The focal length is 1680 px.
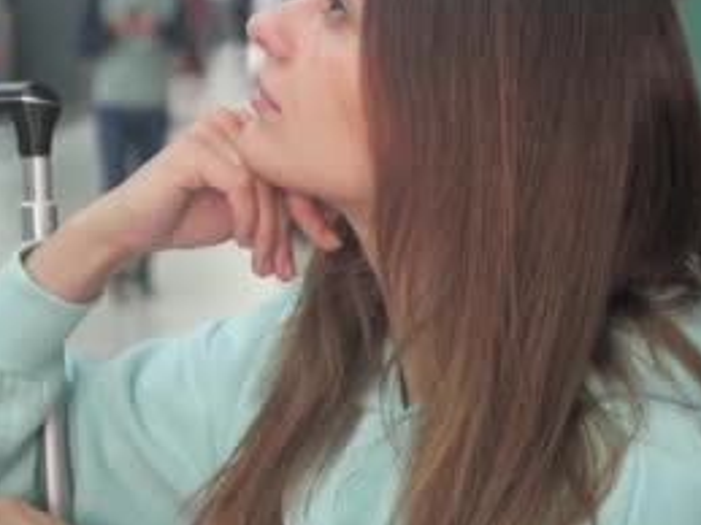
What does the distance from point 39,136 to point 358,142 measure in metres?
0.38

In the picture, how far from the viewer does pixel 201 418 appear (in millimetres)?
1346

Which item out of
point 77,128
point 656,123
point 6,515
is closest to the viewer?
point 656,123

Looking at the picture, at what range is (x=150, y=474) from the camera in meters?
1.38

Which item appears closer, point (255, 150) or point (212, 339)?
point (255, 150)

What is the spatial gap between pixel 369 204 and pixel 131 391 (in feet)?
1.26

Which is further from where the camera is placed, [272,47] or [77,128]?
[77,128]

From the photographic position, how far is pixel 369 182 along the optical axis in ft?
3.49

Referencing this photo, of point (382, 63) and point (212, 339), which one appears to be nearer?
point (382, 63)

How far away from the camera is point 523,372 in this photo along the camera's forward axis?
38.6 inches

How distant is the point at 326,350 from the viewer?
1.19 m

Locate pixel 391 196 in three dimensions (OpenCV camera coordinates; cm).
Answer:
(2, -4, 103)

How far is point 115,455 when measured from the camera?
1.37 m

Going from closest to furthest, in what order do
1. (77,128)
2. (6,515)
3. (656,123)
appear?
(656,123) < (6,515) < (77,128)

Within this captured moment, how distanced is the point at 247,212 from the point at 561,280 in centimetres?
31

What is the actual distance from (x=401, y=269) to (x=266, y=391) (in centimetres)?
25

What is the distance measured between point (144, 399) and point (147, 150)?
5.64 m

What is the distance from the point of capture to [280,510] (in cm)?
115

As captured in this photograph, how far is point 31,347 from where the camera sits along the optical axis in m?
1.24

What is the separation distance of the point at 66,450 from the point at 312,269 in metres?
0.26

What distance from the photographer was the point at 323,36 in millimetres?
1049

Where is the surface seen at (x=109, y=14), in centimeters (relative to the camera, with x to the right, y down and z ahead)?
(-97, -99, 673)

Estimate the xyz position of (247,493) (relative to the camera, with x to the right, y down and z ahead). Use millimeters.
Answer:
(-71, 160, 1157)
